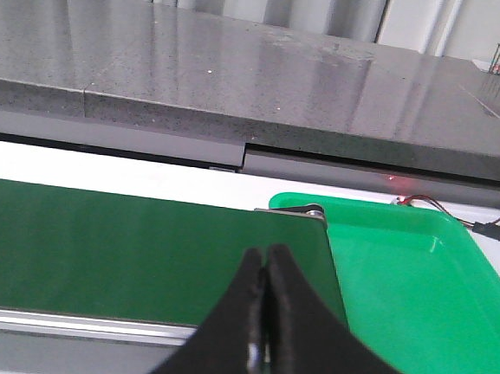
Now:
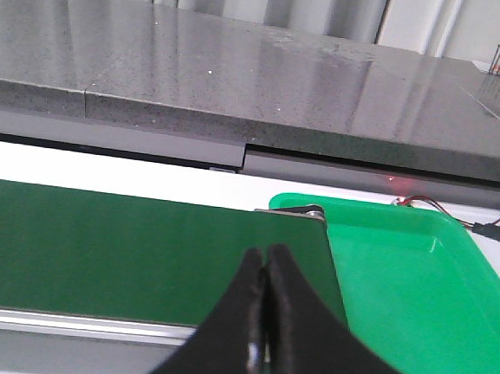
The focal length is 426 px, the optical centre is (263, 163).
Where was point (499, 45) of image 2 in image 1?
[499, 44]
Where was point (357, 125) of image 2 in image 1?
[357, 125]
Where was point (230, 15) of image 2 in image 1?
[229, 14]
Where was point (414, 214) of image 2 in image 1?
[415, 213]
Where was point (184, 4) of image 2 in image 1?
[183, 4]
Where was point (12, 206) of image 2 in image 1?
[11, 206]
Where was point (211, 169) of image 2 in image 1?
[211, 168]
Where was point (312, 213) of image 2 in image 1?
[312, 212]
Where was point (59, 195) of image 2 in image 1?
[58, 194]
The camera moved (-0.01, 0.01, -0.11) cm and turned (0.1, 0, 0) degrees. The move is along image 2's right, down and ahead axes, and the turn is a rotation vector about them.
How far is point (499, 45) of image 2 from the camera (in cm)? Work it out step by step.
Same point in image 1: (499, 44)
Lens distortion: small
Without the rotation = (499, 44) rotated by (-0.1, 0, 0) degrees = (499, 45)
Parallax in x = 499 - 499 = 0 px, too small to triangulate
Depth ≈ 112.7 cm
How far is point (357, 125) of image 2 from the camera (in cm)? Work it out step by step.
Same point in image 1: (357, 125)
Lens distortion: small
Without the rotation = (357, 125) rotated by (-0.1, 0, 0) degrees = (357, 126)
Parallax in y = 126 - 125 = 1 px, too small to triangulate
Depth ≈ 63.2 cm
